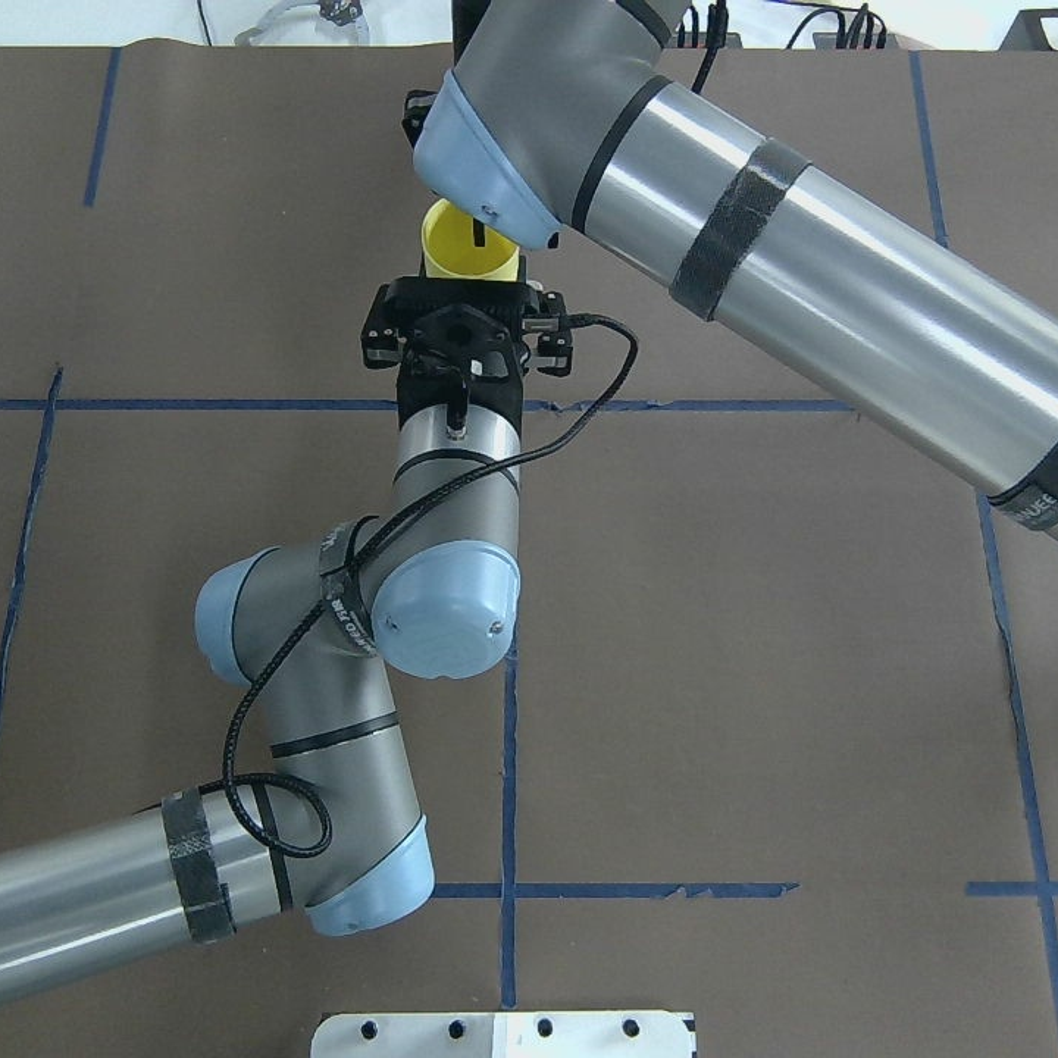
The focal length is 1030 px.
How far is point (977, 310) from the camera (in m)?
0.409
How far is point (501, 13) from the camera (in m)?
0.435
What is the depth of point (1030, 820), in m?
0.780
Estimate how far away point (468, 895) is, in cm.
75.9
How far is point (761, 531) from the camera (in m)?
0.858
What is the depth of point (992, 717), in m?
0.803
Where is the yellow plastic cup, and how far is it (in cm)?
(451, 252), 73.9 cm
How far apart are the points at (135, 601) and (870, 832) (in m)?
0.602
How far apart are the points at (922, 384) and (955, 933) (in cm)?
51.2
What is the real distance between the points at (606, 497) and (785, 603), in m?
0.171
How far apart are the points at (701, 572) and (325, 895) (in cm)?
41.3
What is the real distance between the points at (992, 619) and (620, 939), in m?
0.390
